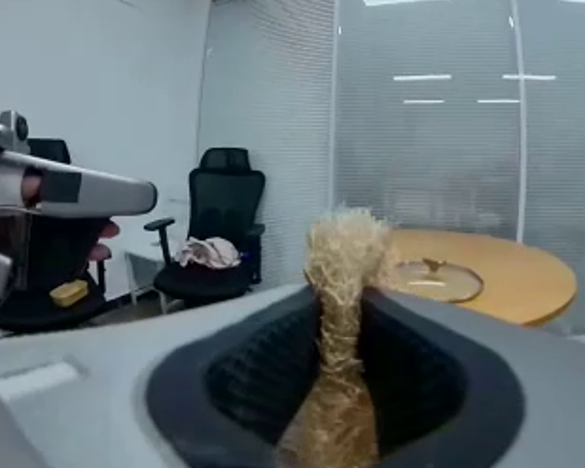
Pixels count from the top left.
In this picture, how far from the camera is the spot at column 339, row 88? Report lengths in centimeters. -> Somewhere near 158.0 cm.
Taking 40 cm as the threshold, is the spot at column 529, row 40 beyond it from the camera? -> yes
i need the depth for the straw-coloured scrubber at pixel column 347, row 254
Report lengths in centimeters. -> About 10.7 cm.
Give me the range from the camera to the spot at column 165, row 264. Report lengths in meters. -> About 1.784 m.
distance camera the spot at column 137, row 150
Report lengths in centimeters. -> Around 194.7 cm.
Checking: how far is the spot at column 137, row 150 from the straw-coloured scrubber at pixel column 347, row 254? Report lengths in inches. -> Roughly 88.3 in.
